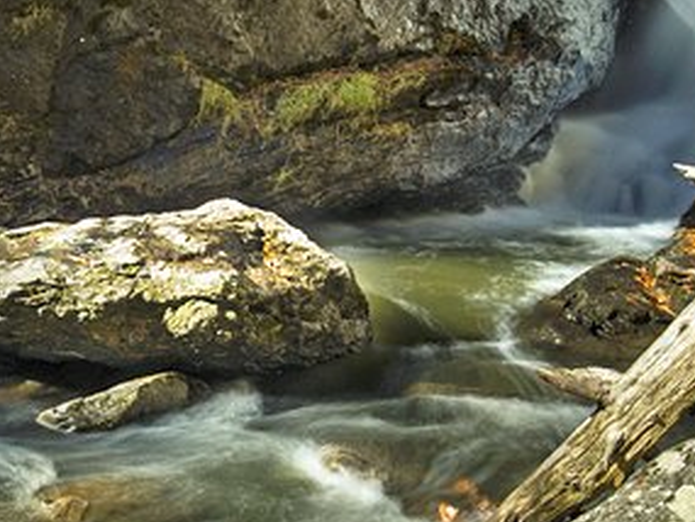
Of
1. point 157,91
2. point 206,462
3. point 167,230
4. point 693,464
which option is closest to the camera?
point 693,464

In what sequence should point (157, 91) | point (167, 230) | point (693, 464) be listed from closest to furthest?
point (693, 464), point (167, 230), point (157, 91)

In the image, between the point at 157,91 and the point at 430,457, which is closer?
the point at 430,457

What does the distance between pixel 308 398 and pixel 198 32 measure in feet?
13.9

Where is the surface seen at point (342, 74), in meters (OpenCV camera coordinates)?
(-0.10, -2.26, 9.64)

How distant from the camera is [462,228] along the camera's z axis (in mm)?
11748

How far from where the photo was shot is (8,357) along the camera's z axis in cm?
654

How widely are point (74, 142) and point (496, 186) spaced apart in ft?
21.2

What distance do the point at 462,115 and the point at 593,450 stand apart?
683 centimetres

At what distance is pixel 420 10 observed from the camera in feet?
32.8

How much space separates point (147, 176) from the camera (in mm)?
8957

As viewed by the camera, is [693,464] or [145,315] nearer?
[693,464]

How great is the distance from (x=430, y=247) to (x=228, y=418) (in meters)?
5.05

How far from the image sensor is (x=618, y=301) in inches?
322

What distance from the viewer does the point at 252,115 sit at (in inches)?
362

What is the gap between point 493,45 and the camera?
10700 millimetres

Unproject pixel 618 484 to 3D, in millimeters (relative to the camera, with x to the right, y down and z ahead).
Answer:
(1335, 1119, 4514)

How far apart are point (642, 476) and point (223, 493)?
9.70ft

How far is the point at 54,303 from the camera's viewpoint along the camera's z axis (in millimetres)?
6206

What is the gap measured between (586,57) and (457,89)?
2585 millimetres

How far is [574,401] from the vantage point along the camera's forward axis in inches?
285

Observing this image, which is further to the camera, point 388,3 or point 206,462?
point 388,3

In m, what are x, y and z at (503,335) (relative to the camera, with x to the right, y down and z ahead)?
(1.47, 0.70, 8.43)
